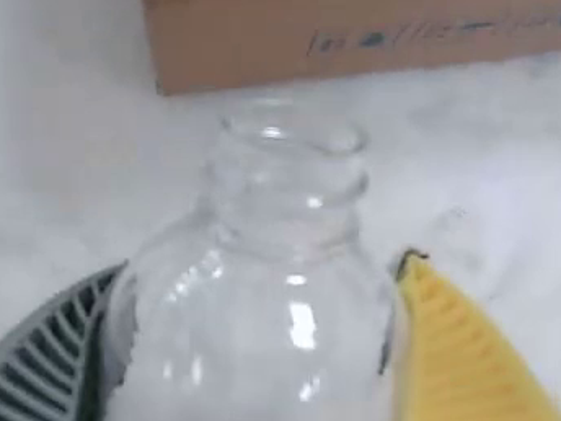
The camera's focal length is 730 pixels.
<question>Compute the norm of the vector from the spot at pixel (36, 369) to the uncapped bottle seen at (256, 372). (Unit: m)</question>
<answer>The segment joining the spot at pixel (36, 369) and the uncapped bottle seen at (256, 372) has a length of 0.03 metres.</answer>
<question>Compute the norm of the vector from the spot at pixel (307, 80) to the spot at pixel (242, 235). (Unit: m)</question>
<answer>The segment joining the spot at pixel (307, 80) and the spot at pixel (242, 235) has a length of 0.08 metres.</answer>
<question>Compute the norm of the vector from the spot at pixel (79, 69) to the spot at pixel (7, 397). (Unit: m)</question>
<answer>The segment joining the spot at pixel (79, 69) and the spot at pixel (7, 397) has a length of 0.11 metres.</answer>
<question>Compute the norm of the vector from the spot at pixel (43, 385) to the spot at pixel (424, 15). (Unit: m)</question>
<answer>The segment joining the spot at pixel (43, 385) and the spot at pixel (424, 15) has a length of 0.10 metres.</answer>
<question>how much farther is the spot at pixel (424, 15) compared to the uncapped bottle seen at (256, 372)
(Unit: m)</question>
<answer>The spot at pixel (424, 15) is farther from the camera than the uncapped bottle seen at (256, 372) by 0.04 metres.</answer>
